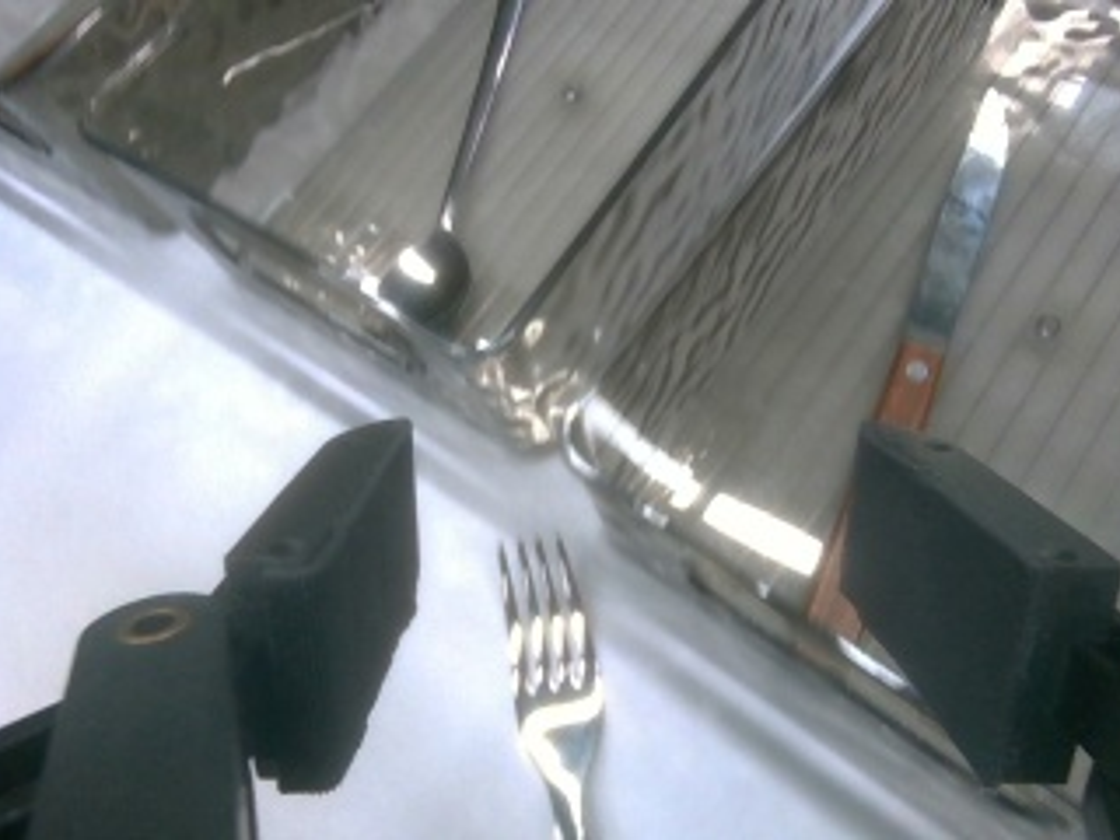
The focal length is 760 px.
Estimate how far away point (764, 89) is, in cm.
23.4
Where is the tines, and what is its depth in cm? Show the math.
Location: (544, 607)
Edge pixels: (512, 693), (599, 683)
Apparent span = sqrt((599 - 512)**2 + (693 - 683)**2) = 88 px
Actual span ~ 2.5 cm
Distance from the camera = focal length * actual span / apparent span = 760 * 2.5 / 88 = 21.6 cm
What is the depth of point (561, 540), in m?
0.230
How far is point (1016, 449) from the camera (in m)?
0.218
